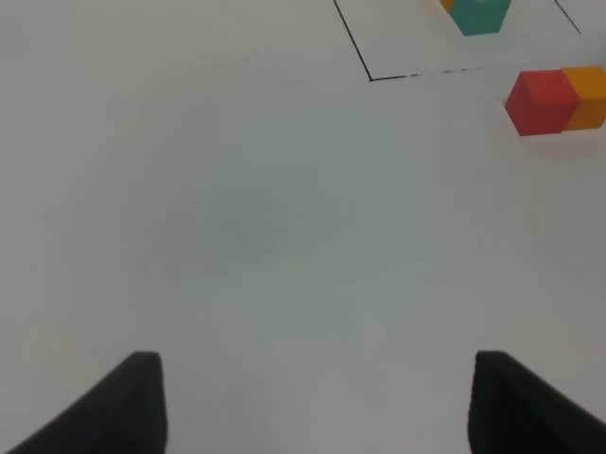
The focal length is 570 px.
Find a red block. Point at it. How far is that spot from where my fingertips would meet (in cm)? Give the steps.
Where the fingertips would meet: at (323, 370), depth ≈ 12.4 cm
Red block: at (542, 103), depth ≈ 46.8 cm
Ahead = object depth - fingertip depth = 46.8 - 12.4 = 34.4 cm
Right of the fingertips ≈ 18.5 cm
Down from the fingertips ≈ -13.3 cm
Total distance = sqrt(ahead^2 + right^2 + down^2) = sqrt(34.4^2 + 18.5^2 + (-13.3)^2) = 41.3 cm
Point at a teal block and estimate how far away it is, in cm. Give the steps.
Pixel: (474, 16)
Edge pixels: (452, 17), (504, 17)
Span in the image = 504 - 452 = 52 px
Real span ≈ 5.1 cm
Depth = focal length * real span / span in the image = 570 * 5.1 / 52 = 55.9 cm
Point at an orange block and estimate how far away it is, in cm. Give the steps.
Pixel: (588, 79)
Edge pixels: (584, 67), (586, 128)
Span in the image = sqrt((586 - 584)^2 + (128 - 67)^2) = 61 px
Real span ≈ 5.1 cm
Depth = focal length * real span / span in the image = 570 * 5.1 / 61 = 47.7 cm
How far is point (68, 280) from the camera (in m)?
0.385
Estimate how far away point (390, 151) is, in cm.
47.7
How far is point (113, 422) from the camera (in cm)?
9.3
